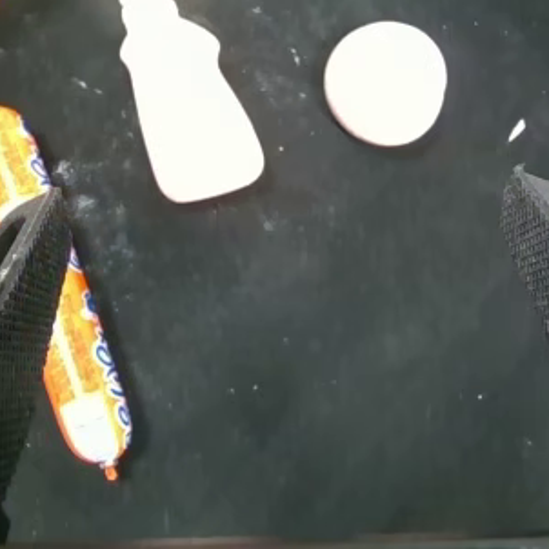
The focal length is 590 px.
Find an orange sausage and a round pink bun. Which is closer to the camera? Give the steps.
Orange sausage: at (82, 360), depth ≈ 24.0 cm
Round pink bun: at (386, 80), depth ≈ 31.8 cm
Depths: 24.0 < 31.8
Closer: orange sausage
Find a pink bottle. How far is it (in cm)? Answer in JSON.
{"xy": [189, 122], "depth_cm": 28.7}
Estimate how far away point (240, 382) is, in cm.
27.6
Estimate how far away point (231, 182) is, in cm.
28.6
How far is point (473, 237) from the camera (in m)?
0.332
